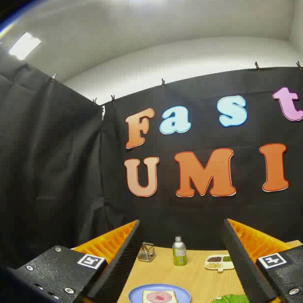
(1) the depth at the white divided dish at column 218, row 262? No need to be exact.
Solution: The white divided dish at column 218, row 262 sits about 54 centimetres away.
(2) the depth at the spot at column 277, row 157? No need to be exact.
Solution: The spot at column 277, row 157 sits about 72 centimetres away.
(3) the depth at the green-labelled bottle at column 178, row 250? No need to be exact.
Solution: The green-labelled bottle at column 178, row 250 sits about 58 centimetres away.
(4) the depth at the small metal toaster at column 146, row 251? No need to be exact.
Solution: The small metal toaster at column 146, row 251 sits about 68 centimetres away.
